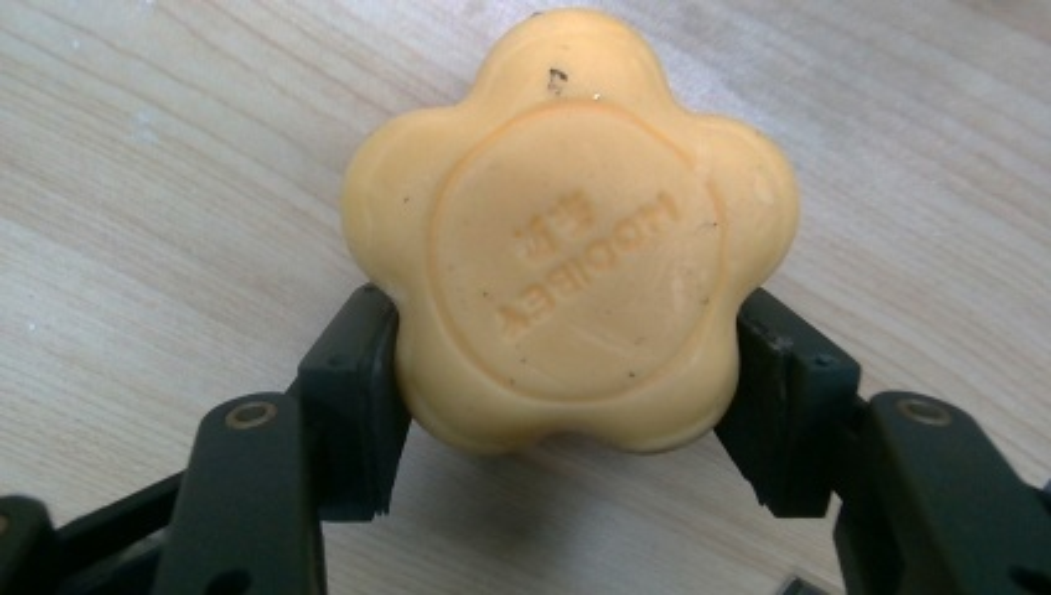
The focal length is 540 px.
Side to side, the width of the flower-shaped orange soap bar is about 6.2 cm.
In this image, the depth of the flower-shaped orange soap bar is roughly 6.9 cm.
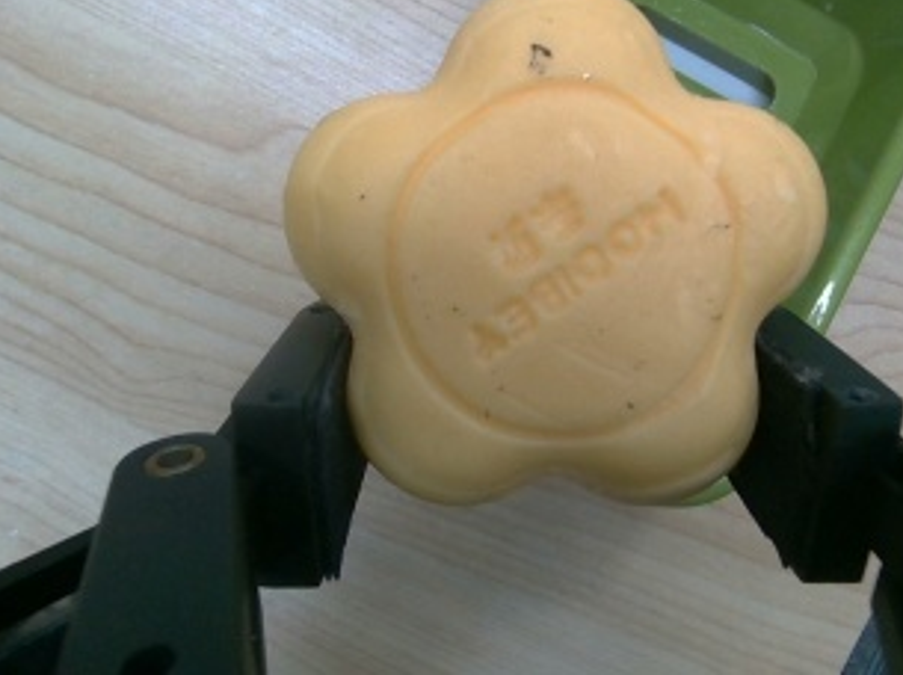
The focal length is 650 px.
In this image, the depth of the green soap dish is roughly 15.7 cm.
